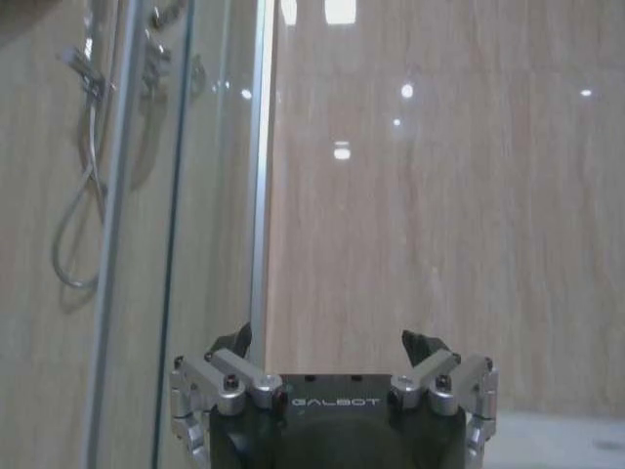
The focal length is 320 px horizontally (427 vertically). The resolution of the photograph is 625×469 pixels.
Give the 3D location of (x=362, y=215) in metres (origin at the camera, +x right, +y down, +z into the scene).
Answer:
(0.097, -0.035, 0.620)

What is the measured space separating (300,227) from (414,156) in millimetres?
260

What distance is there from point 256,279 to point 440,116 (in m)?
0.46

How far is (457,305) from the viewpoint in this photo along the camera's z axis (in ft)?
1.89

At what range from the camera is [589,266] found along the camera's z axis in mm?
583

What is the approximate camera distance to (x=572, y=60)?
0.69 m

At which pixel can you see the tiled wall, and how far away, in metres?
(439, 195), 0.626 metres

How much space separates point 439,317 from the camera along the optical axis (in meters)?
0.57

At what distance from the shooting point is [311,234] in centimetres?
61.5

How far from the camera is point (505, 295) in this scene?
1.893ft

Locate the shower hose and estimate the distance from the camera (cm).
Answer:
(66,214), 82.1 cm

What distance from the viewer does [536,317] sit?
56.6cm

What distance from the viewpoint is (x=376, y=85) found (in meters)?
0.69

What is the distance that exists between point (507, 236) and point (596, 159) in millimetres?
237

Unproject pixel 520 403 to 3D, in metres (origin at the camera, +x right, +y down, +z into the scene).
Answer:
(0.356, 0.211, 0.534)

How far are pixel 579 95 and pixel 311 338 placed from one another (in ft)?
2.28
